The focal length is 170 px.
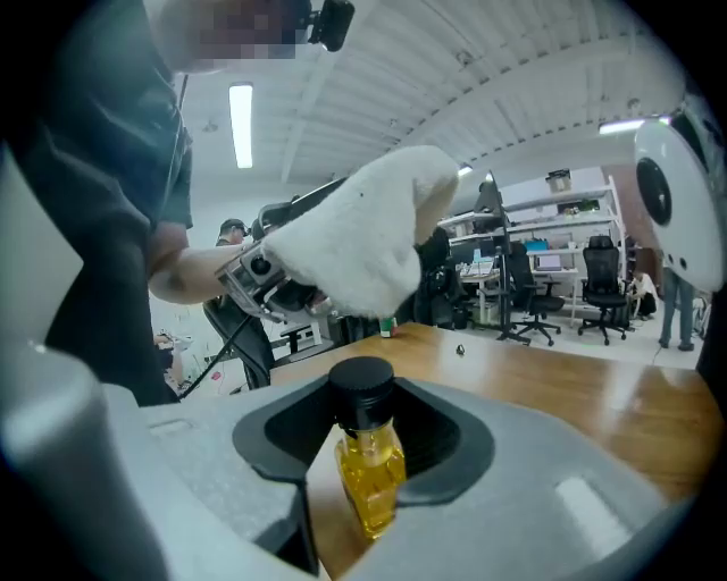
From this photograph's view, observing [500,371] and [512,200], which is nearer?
[500,371]

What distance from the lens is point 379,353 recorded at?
0.514m

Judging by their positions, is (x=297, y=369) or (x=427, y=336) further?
(x=427, y=336)

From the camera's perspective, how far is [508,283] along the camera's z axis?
1489 millimetres

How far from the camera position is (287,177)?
2.351 m

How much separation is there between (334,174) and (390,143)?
1.202m

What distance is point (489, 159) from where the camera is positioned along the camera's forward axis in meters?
2.274

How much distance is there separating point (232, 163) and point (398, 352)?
322.3 centimetres

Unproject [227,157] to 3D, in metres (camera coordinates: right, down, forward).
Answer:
(-1.938, -1.905, 1.655)

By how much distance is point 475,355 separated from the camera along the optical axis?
0.397 meters

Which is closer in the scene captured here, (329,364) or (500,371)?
(500,371)

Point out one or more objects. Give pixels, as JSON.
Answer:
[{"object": "yellow-liquid bottle", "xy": [370, 478]}]

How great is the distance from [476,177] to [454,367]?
3997 mm

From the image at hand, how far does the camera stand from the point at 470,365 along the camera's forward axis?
35.9 cm

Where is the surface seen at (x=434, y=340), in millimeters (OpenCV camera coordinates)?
(229, 163, 536)

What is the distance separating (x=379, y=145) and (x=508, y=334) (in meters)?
3.128

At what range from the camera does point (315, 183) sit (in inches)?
108.49

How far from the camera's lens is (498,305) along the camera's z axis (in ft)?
7.881
